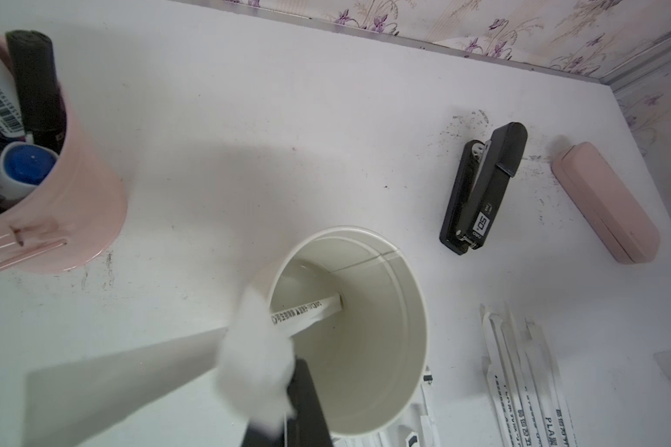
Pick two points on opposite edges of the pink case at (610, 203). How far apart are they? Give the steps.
Physical size ~ 6.9 cm
Opposite edges: (587, 221), (629, 190)
Apparent size = sqrt((629 - 587)**2 + (221 - 190)**2) = 52 px
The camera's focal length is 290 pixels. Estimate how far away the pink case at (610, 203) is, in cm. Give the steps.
Distance from the camera = focal length * physical size / apparent size = 290 * 6.9 / 52 = 38.5 cm
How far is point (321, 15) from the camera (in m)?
0.389
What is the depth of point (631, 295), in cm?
39.3
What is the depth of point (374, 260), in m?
0.191
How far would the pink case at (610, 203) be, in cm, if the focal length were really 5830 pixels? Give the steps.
Distance from the camera = focal length * physical size / apparent size = 5830 * 6.9 / 52 = 773.6 cm
